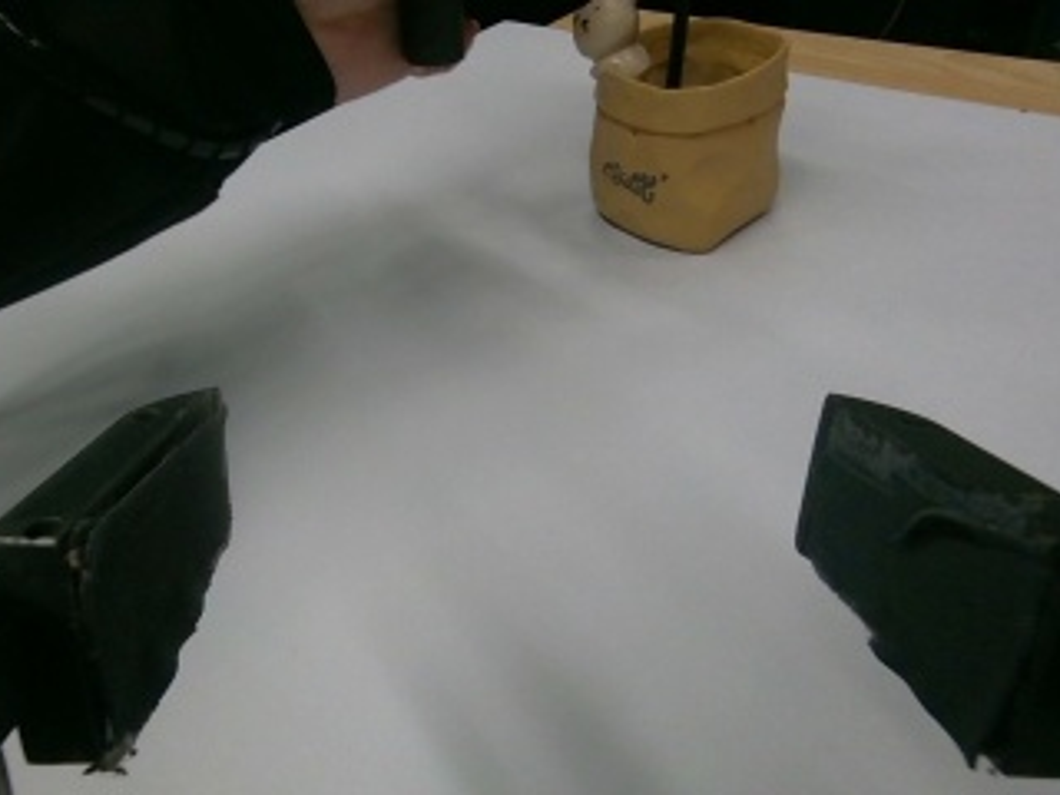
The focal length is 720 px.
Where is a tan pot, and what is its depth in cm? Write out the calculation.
Pixel: (690, 134)
Edge pixels: (595, 128), (777, 142)
Apparent size = sqrt((777 - 595)^2 + (142 - 128)^2) = 183 px
Real size: about 7.6 cm
Depth = focal length * real size / apparent size = 720 * 7.6 / 183 = 29.9 cm
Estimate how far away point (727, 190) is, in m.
0.304
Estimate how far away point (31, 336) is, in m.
0.420
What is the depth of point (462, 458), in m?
0.271
